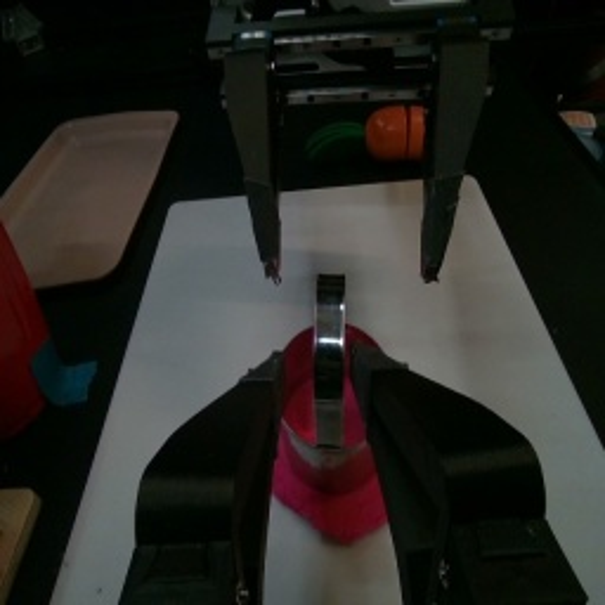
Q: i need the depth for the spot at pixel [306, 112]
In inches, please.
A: 15.6 in or so.
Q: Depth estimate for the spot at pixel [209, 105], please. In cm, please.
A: About 42.8 cm from the camera.
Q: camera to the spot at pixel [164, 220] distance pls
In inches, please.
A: Looks like 12.4 in.
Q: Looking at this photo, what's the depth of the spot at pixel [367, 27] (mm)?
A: About 157 mm from the camera.
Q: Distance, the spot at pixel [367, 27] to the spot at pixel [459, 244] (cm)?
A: 15.2 cm
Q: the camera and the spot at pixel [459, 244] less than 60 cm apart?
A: Yes.
